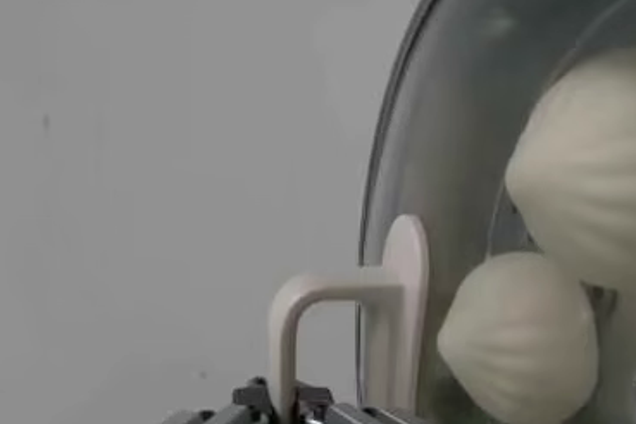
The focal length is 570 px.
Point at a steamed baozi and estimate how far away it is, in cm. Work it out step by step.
Position in the image: (517, 336)
Endpoints: (464, 280), (585, 402)
Span in pixels = sqrt((585 - 464)^2 + (402 - 280)^2) = 172 px
True span: about 7.0 cm
Distance from the camera = focal length * true span / span in pixels = 570 * 7.0 / 172 = 23.2 cm
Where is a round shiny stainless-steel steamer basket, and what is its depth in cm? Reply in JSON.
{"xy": [533, 2], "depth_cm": 20.5}
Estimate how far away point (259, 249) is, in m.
0.504
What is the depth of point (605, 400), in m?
0.224
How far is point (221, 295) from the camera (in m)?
0.508
